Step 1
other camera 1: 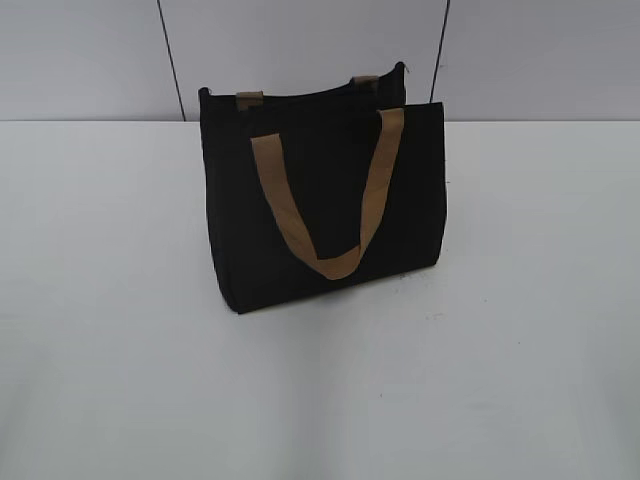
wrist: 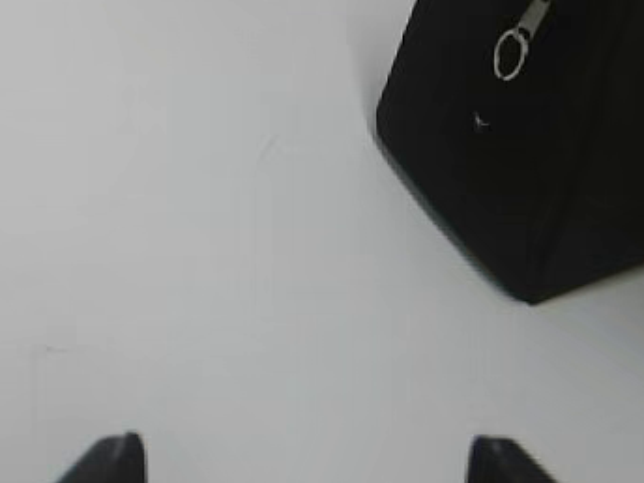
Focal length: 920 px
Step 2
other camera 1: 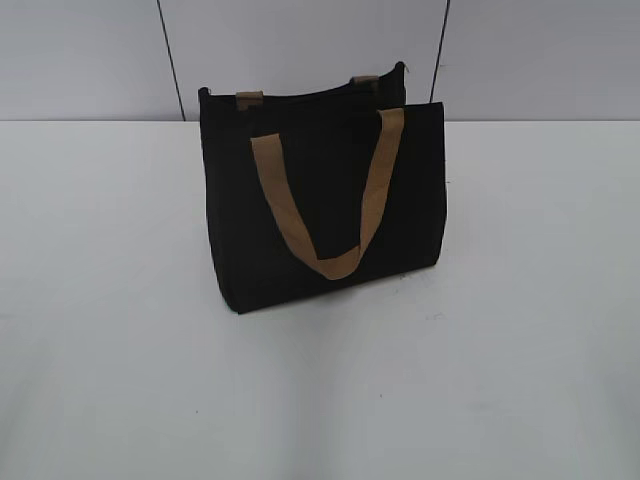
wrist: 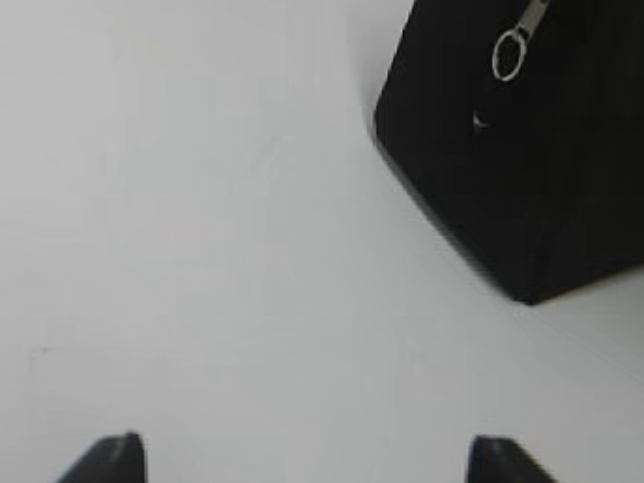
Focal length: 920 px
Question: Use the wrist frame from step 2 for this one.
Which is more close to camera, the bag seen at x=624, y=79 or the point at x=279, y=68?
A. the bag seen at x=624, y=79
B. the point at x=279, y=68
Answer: A

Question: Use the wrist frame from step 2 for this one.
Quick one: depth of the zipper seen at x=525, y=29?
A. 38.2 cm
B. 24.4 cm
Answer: A

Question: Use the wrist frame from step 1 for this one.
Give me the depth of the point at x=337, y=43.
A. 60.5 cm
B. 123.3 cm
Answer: A

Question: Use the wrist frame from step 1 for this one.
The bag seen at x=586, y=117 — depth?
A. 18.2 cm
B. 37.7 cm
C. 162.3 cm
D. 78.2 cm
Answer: B

